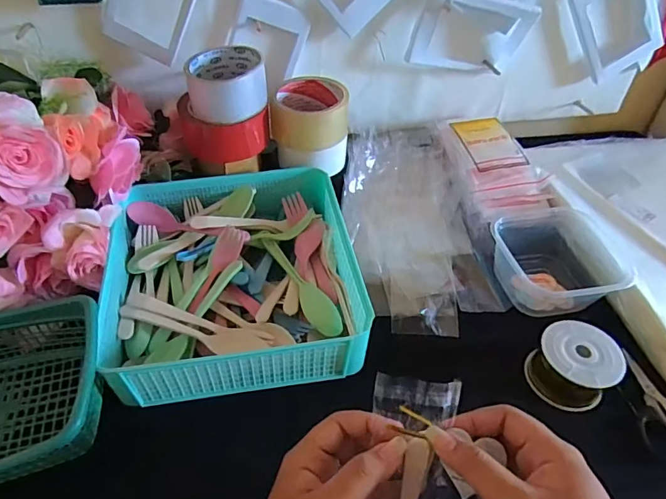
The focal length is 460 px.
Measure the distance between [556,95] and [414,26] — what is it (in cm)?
25.7

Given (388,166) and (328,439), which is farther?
(388,166)

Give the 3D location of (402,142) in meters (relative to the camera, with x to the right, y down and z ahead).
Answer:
(0.096, -0.152, 0.665)

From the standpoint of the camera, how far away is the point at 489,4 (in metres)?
0.581

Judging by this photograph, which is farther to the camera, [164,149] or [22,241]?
[164,149]

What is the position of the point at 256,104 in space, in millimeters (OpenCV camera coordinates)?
(-87, -165, 519)

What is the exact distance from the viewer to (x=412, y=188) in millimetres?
624

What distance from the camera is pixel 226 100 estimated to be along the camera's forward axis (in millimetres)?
490

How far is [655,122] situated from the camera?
783 millimetres

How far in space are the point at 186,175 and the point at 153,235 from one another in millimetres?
93

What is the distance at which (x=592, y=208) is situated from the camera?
58.3 centimetres

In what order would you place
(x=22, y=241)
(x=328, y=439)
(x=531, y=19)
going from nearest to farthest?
(x=328, y=439) < (x=22, y=241) < (x=531, y=19)

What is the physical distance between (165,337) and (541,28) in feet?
1.975

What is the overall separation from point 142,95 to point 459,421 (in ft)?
1.753

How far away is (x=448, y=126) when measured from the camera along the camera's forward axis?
65.8 centimetres

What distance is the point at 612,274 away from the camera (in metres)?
0.527

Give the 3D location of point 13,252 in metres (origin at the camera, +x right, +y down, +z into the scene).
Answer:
(-0.322, 0.004, 0.439)

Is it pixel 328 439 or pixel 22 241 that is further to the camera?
pixel 22 241

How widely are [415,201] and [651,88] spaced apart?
1.470 feet

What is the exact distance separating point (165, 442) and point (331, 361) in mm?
300

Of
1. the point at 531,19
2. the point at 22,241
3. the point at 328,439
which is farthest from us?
the point at 531,19

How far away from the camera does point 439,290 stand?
531mm

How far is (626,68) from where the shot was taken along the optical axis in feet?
2.278
